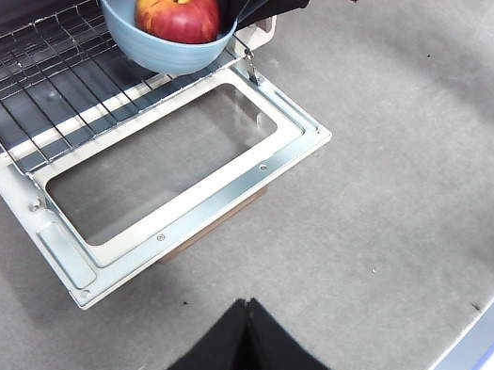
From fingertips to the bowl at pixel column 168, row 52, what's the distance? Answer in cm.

30.3cm

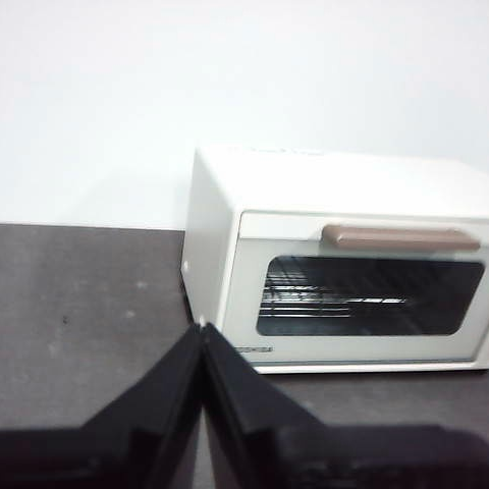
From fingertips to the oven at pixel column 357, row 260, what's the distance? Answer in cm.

33.5cm

